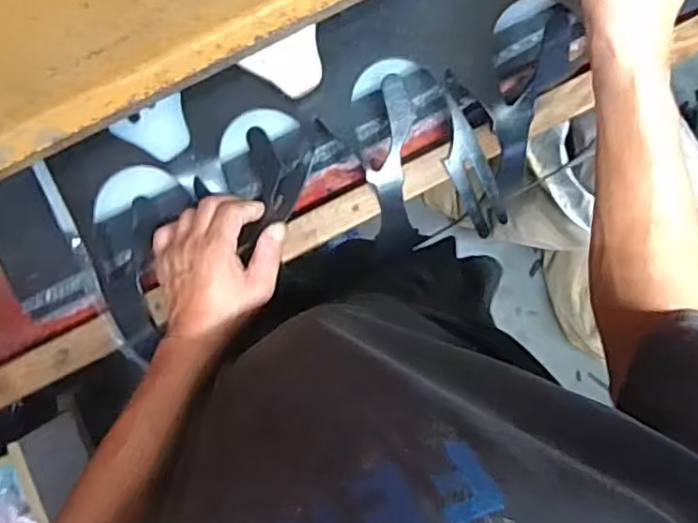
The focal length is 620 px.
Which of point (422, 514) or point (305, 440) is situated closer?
point (422, 514)

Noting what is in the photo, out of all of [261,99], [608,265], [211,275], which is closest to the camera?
[608,265]

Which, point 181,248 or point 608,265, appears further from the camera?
point 181,248

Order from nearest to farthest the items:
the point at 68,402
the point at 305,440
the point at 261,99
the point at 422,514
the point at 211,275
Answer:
the point at 422,514, the point at 305,440, the point at 211,275, the point at 261,99, the point at 68,402

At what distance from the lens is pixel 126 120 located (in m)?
0.563

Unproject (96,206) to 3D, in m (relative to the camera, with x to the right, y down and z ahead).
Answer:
(-0.233, -0.051, 0.567)

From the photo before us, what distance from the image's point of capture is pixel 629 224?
41.6 centimetres

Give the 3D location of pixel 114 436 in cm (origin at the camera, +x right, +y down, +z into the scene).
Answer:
(-18.1, 13.5, 47.5)

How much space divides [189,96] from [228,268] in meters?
0.166

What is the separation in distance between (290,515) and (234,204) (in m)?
0.312

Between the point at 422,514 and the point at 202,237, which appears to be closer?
the point at 422,514

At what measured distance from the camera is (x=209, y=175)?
57.7 centimetres

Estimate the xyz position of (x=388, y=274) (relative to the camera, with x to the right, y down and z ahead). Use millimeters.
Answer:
(40, 13, 622)

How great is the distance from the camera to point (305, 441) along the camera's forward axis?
33.6 centimetres

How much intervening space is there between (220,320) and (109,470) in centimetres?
14.0

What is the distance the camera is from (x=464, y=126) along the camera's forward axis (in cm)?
58.3

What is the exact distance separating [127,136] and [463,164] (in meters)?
0.316

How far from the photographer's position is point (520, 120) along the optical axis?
0.581 metres

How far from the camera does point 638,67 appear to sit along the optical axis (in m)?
0.396

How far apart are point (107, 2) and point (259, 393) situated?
0.908 feet

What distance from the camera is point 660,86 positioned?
0.397 m

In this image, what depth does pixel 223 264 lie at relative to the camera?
520 mm

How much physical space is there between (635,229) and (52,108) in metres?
0.461
